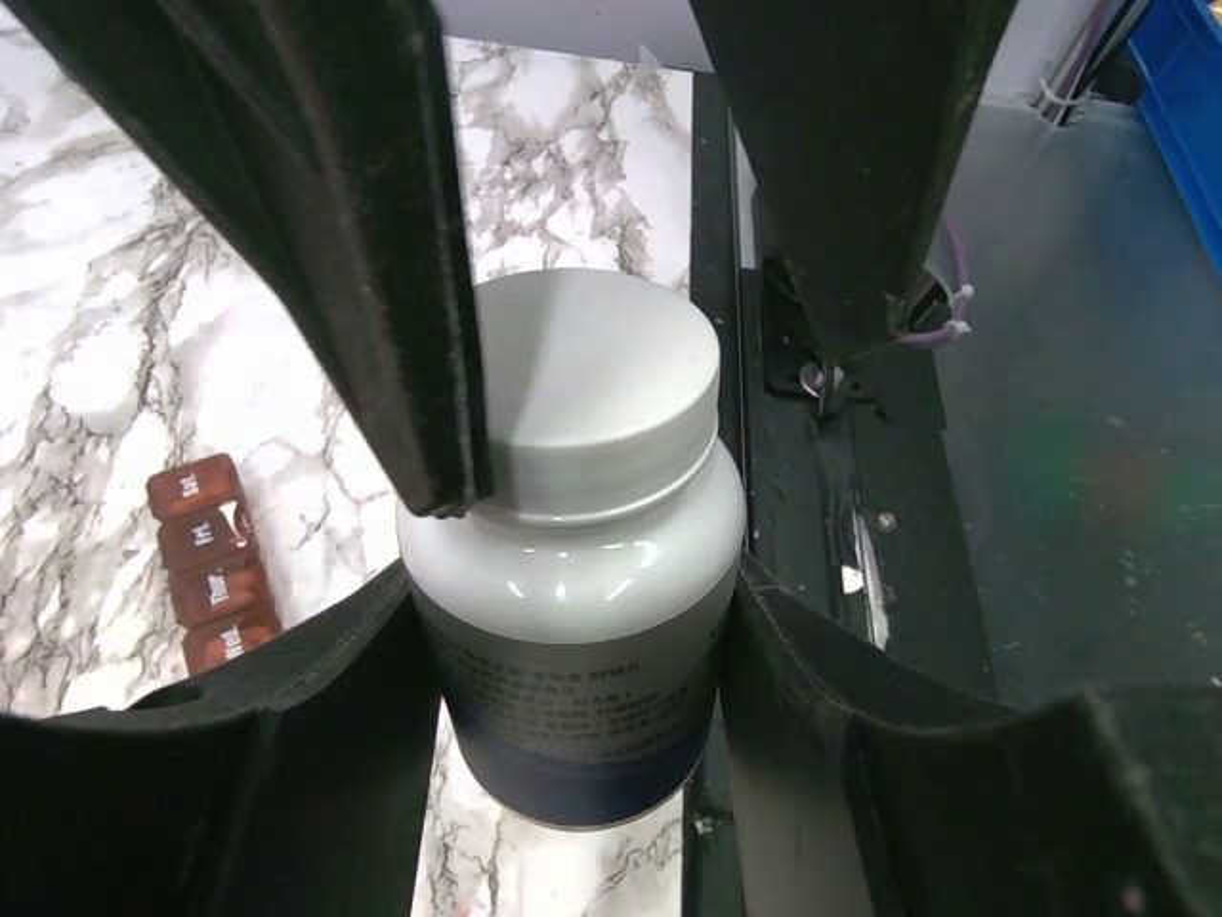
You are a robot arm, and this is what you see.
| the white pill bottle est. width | 4.6 centimetres |
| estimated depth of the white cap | 8.9 centimetres |
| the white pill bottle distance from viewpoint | 9.0 centimetres |
